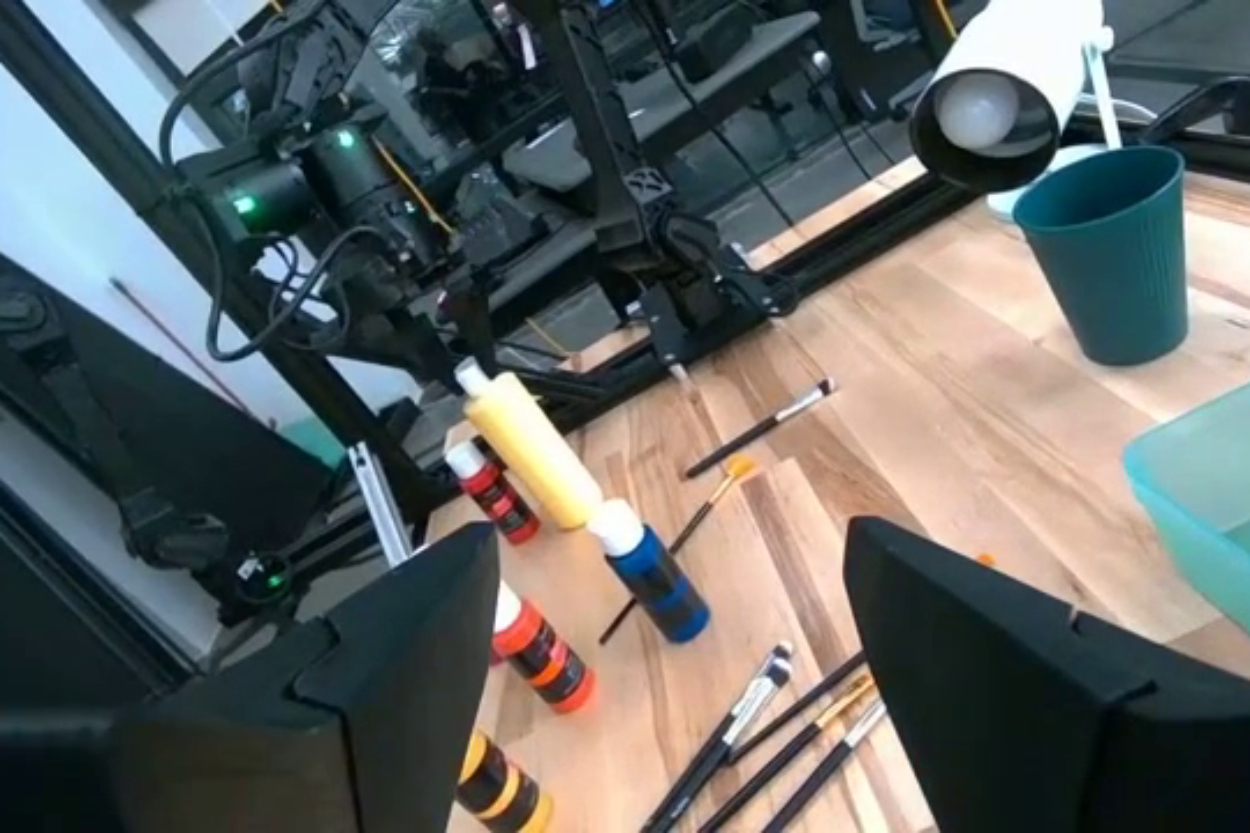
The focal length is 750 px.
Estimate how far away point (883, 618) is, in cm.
9.4
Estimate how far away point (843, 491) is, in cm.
49.2
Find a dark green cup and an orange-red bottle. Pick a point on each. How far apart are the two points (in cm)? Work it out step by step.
Dark green cup: pixel (1133, 325), depth ≈ 42.4 cm
Orange-red bottle: pixel (531, 646), depth ≈ 44.5 cm
Offset in the image plane ≈ 39.5 cm
Depth offset = 44.5 - 42.4 = 2.1 cm
Straight-line distance = √(offset in the image plane² + depth offset²) = √(39.5² + 2.1²) = 39.6 cm
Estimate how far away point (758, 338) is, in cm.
71.9
